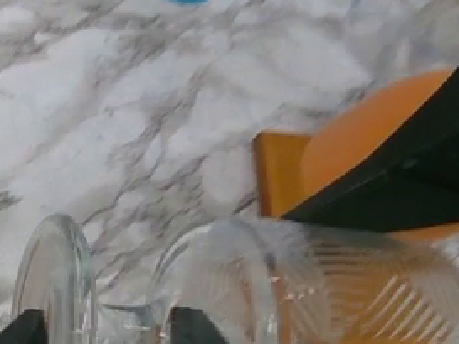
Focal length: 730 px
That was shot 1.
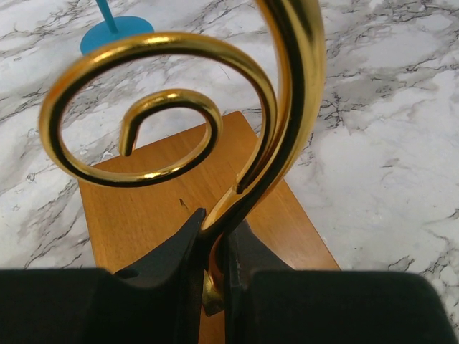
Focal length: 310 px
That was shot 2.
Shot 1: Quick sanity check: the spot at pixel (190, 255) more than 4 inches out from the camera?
Yes.
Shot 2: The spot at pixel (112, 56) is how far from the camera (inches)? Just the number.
3
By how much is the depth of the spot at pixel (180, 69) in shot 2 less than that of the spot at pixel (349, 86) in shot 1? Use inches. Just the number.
15
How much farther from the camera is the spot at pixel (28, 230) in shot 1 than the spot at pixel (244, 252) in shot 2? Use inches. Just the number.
16
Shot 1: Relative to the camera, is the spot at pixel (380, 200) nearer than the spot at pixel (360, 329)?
No.
